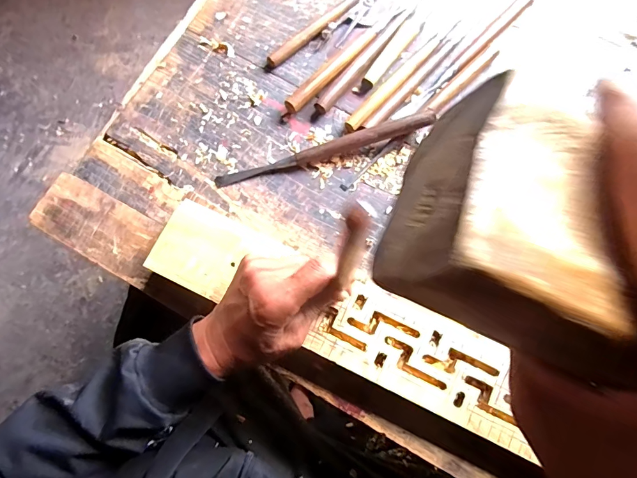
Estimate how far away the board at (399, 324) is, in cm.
40.8
